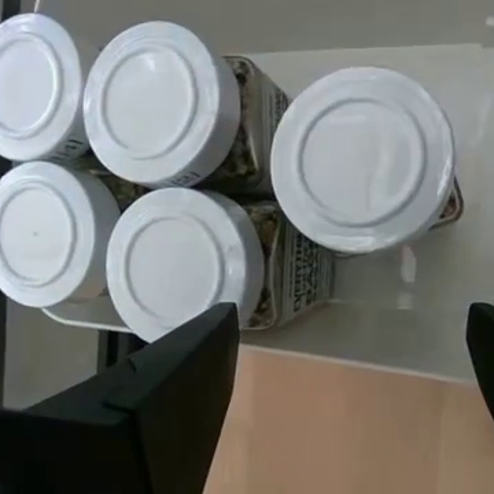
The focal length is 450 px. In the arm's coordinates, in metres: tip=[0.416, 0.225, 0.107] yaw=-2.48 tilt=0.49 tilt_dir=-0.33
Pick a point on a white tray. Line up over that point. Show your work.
White tray: at (389, 327)
Going straight down, the gripper lands at: (398, 304)
Offset right in the image: about -0.004 m
Offset up in the image: about -0.011 m
Image right, in the arm's axes = (cos(yaw), sin(yaw)) = (cos(-2.48), sin(-2.48)) = (-0.789, -0.614)
Image up, in the arm's axes = (-sin(yaw), cos(yaw)) = (0.614, -0.789)
Move = offset right * image right + offset up * image up = -0.004 * (-0.789, -0.614) + (-0.011) * (0.614, -0.789) = (-0.004, 0.011) m
Target = tip + move = (0.416, 0.225) + (-0.004, 0.011) = (0.412, 0.236) m
Length of the move = sqrt((-0.004)^2 + 0.011^2) = 0.012 m
Already lined up (within 0.02 m)? 0.012 < 0.02, so yes
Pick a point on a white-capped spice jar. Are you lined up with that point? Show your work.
White-capped spice jar: at (365, 142)
Going straight down, the gripper lands at: (398, 304)
Offset right in the image: about 0.005 m (as if seen from straight overhead; perspective puts the point's pixel left of the landing spot)
Offset up in the image: about 0.044 m
Image right, in the arm's axes = (cos(yaw), sin(yaw)) = (cos(-2.48), sin(-2.48)) = (-0.789, -0.614)
Image up, in the arm's axes = (-sin(yaw), cos(yaw)) = (0.614, -0.789)
Move = offset right * image right + offset up * image up = 0.005 * (-0.789, -0.614) + 0.044 * (0.614, -0.789) = (0.023, -0.038) m
Target = tip + move = (0.416, 0.225) + (0.023, -0.038) = (0.439, 0.187) m
Length of the move = sqrt(0.023^2 + (-0.038)^2) = 0.044 m
Lined up (within 0.02 m)? 0.044 >= 0.02, so no
